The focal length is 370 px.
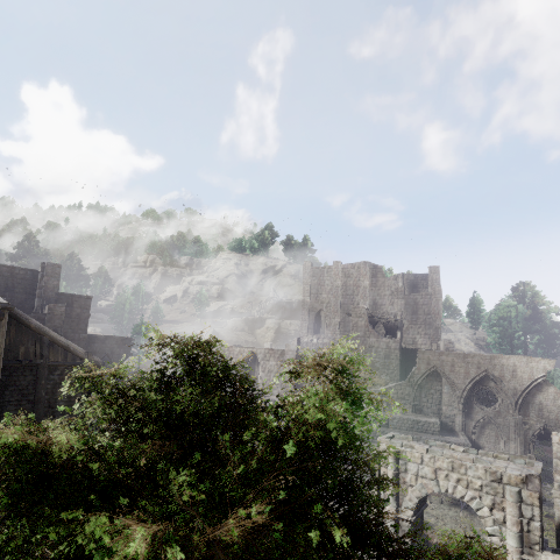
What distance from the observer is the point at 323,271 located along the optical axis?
6151cm

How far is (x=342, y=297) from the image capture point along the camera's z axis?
59.6 metres

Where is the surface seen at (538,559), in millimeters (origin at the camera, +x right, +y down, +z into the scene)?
(9278, 10108, 13758)

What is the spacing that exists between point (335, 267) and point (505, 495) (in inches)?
1850

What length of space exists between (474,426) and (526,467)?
19123 mm

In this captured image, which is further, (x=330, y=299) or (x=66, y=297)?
(x=330, y=299)

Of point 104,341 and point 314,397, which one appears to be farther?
point 104,341

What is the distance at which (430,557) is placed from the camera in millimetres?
4474

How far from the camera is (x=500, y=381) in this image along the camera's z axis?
3235 centimetres

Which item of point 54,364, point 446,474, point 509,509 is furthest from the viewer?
point 54,364

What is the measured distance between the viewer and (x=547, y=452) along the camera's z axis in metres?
41.9

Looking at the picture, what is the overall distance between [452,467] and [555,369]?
3814cm

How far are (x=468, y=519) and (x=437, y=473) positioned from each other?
9.03m

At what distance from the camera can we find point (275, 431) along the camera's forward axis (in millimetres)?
4695

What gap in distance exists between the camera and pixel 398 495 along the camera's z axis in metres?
16.7

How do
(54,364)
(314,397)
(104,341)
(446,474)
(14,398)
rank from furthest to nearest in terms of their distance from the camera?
(104,341), (54,364), (14,398), (446,474), (314,397)

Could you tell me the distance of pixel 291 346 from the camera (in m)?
40.0

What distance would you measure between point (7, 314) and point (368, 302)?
161 ft

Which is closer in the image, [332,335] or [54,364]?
[54,364]

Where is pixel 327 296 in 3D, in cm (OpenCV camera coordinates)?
(753, 276, 6045)

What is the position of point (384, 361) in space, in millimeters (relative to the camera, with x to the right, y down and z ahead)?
(12769, 10135, 46480)

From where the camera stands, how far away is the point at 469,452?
1715cm

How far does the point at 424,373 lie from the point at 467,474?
67.6 feet
